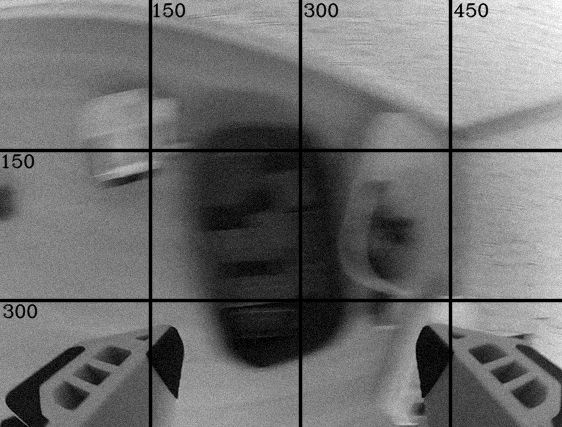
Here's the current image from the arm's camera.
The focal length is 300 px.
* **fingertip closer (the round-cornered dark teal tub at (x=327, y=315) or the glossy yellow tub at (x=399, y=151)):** the round-cornered dark teal tub
